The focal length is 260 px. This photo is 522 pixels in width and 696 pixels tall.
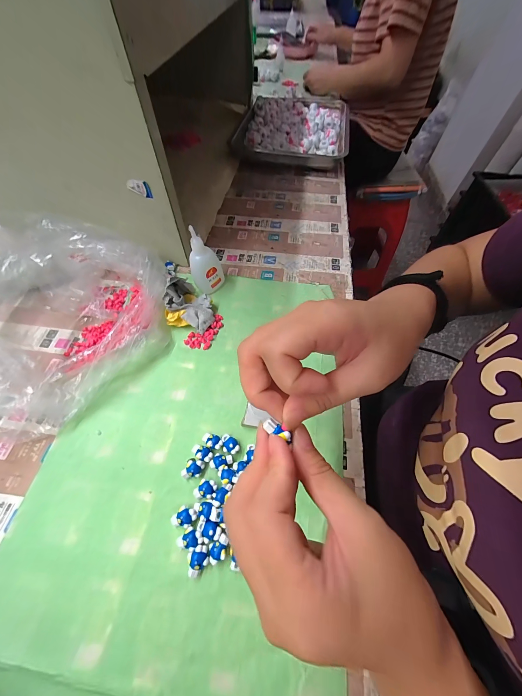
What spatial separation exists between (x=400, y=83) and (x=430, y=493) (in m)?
0.795

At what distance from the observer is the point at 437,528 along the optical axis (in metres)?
0.183

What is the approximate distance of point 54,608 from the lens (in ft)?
0.662

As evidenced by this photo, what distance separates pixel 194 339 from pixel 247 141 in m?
0.490

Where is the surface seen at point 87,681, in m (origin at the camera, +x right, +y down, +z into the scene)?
(-0.124, 0.238, 0.184)

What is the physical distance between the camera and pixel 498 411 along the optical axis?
159mm

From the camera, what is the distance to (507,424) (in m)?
0.153

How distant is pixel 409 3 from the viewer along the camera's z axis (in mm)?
440

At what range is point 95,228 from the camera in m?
0.354

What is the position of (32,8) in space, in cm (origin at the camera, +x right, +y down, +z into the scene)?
(-18.9, -28.2, 21.3)

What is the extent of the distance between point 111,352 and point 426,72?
2.811ft

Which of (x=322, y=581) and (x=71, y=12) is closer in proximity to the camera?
(x=322, y=581)

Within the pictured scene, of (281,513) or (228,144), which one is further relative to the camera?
(228,144)

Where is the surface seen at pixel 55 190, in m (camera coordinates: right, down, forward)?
(-0.266, -0.204, 0.333)

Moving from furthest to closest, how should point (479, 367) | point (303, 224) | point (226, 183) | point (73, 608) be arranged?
point (226, 183) → point (303, 224) → point (73, 608) → point (479, 367)

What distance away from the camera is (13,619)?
200mm

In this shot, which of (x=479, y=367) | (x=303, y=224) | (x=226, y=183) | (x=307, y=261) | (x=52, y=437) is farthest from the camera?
(x=226, y=183)

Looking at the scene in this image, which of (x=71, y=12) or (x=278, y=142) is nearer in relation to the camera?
(x=71, y=12)

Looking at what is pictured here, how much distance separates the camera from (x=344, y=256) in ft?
1.362

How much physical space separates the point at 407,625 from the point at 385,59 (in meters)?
0.836

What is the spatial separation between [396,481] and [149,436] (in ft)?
0.841

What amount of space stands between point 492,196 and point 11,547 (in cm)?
155.5

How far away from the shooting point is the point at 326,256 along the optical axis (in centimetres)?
41.7
